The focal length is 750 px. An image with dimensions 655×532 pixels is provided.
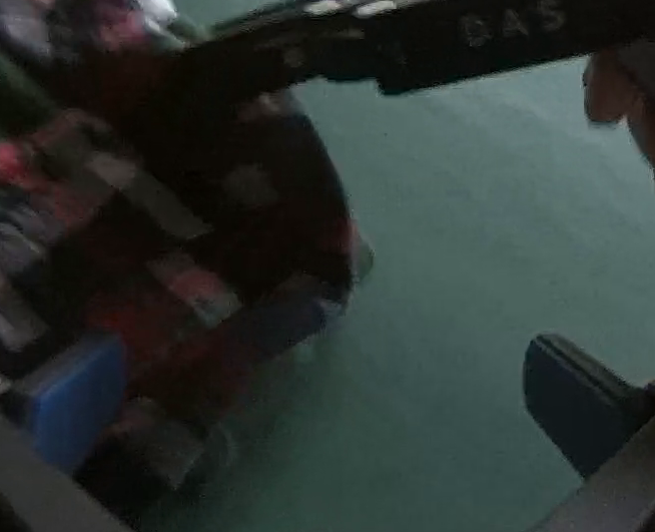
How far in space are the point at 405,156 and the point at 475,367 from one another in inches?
4.29

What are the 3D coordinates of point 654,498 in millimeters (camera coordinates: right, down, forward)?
(34, 26, 71)

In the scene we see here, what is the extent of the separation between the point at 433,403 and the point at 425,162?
0.401ft

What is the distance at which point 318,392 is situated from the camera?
23.3 centimetres

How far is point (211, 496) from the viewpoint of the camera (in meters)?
0.202

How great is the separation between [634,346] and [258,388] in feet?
0.489

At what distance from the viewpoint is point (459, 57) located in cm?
14.1

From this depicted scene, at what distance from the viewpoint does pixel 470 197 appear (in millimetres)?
314

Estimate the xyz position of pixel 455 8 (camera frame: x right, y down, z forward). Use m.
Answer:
(0.025, -0.049, 0.136)

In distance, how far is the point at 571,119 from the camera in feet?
1.232

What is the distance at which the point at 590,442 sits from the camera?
0.387ft

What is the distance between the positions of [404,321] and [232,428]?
75 mm

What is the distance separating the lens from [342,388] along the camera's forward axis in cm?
23.7

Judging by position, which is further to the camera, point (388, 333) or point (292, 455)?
point (388, 333)

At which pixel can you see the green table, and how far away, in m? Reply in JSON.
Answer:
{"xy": [463, 138], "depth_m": 0.339}

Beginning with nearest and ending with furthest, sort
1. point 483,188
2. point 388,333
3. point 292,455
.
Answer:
point 292,455
point 388,333
point 483,188

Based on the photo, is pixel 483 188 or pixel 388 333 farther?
pixel 483 188

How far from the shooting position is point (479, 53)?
0.456ft
